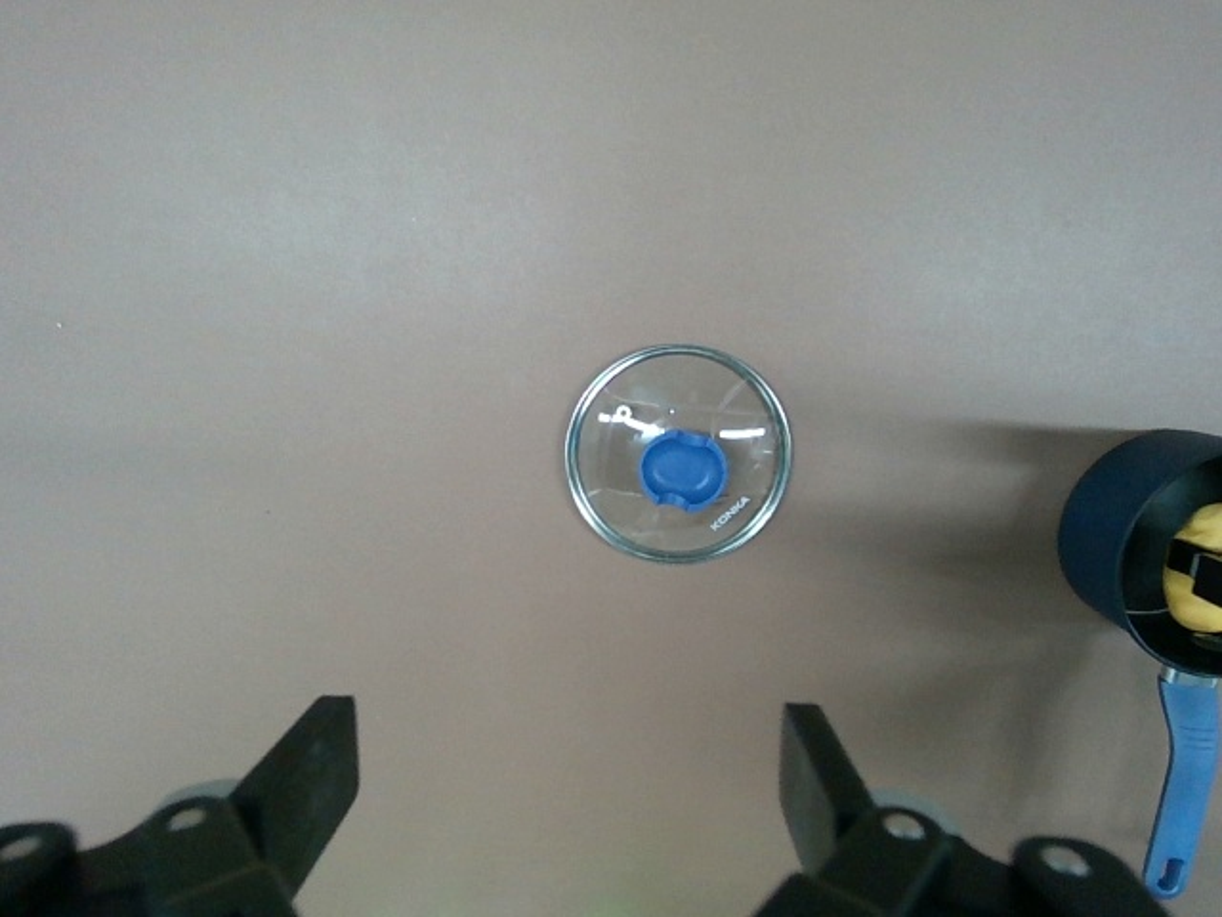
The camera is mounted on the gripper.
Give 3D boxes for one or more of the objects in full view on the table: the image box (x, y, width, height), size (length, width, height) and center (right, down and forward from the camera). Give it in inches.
1. glass lid: [565, 346, 225, 218], [6.7, 6.6, 2.4], [2.0, 0.2, 21.6] in

